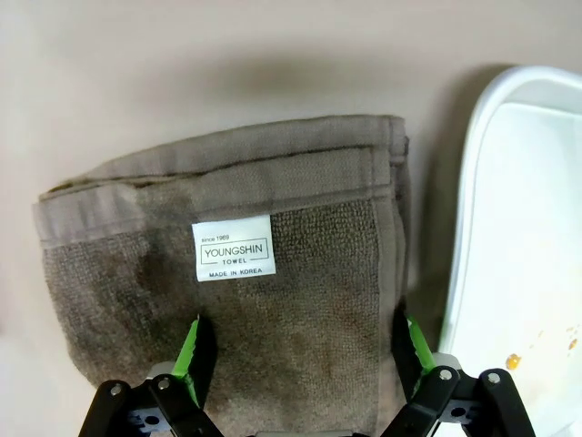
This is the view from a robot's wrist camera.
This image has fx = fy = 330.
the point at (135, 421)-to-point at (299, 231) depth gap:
4 centimeters
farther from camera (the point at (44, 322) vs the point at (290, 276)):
the point at (44, 322)
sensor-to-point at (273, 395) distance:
15 centimeters
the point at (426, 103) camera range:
13 centimeters
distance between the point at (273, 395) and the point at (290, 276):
7 centimeters
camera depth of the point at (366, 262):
13 centimeters
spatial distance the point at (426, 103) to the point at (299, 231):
8 centimeters
